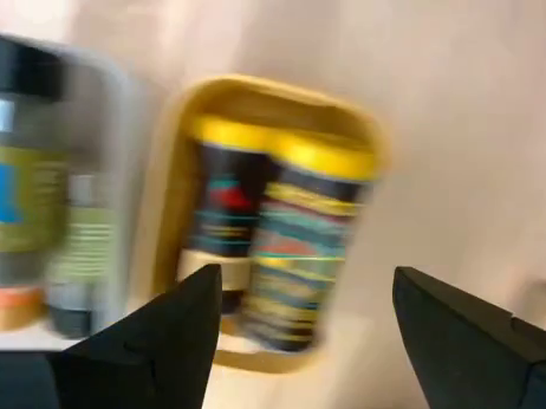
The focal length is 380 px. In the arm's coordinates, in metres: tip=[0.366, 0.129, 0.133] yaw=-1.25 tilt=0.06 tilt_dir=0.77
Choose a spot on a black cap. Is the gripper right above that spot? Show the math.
Black cap: at (4, 65)
Spot straight below the gripper: (290, 218)
Offset right in the image ≈ -0.112 m
Offset up in the image ≈ 0.065 m
Image right, in the arm's axes = (cos(yaw), sin(yaw)) = (cos(-1.25), sin(-1.25)) = (0.315, -0.949)
Image up, in the arm's axes = (-sin(yaw), cos(yaw)) = (0.949, 0.315)
Move = offset right * image right + offset up * image up = -0.112 * (0.315, -0.949) + 0.065 * (0.949, 0.315) = (0.026, 0.127) m
Goal = tip + move = (0.366, 0.129) + (0.026, 0.127) = (0.392, 0.256) m
Distance to move = sqrt(0.026^2 + 0.127^2) = 0.130 m
Lined up (within 0.02 m)? 0.130 >= 0.02, so no
